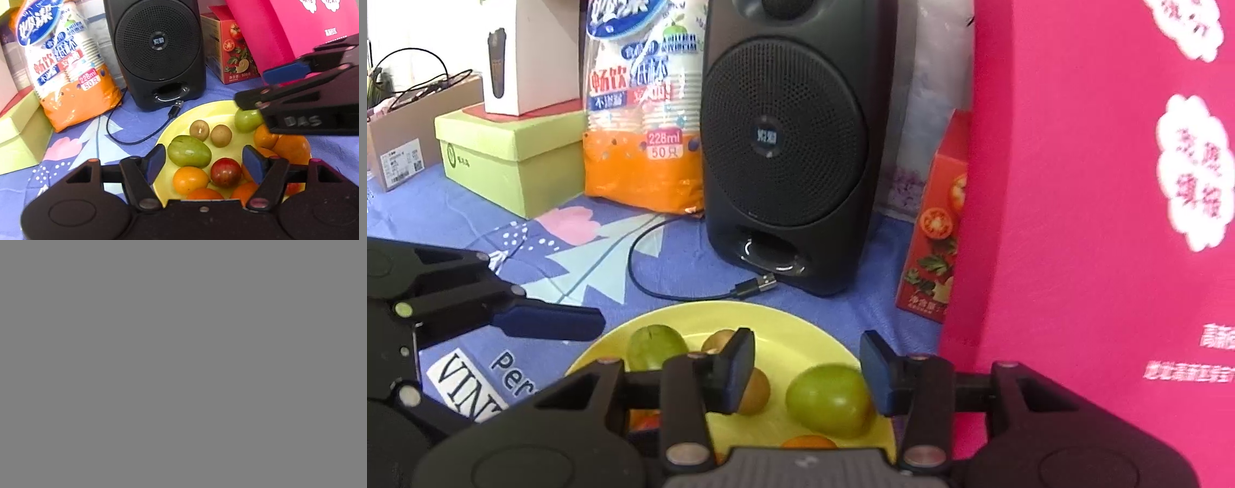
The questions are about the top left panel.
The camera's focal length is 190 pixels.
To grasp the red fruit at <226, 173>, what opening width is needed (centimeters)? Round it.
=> Just about 3 cm.
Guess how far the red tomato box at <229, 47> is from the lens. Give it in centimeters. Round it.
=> That's 29 cm.
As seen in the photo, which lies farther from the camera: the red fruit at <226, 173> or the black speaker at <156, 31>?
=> The more distant is the black speaker.
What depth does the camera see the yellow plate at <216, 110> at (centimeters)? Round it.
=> Looks like 26 cm.
